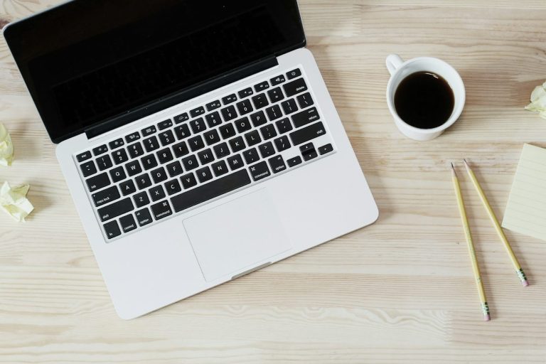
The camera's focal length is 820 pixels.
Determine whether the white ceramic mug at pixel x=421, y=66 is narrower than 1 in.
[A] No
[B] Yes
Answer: [A] No
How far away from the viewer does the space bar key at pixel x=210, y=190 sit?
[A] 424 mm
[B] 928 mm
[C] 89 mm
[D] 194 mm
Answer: [B] 928 mm
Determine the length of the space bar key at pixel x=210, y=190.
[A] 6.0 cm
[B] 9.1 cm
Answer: [B] 9.1 cm
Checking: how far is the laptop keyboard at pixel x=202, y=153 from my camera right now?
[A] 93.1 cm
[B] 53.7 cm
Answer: [A] 93.1 cm
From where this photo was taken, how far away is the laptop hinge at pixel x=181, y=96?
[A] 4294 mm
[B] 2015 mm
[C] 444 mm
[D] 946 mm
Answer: [D] 946 mm
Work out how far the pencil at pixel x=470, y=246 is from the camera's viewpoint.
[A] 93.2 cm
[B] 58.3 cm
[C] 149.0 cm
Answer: [A] 93.2 cm
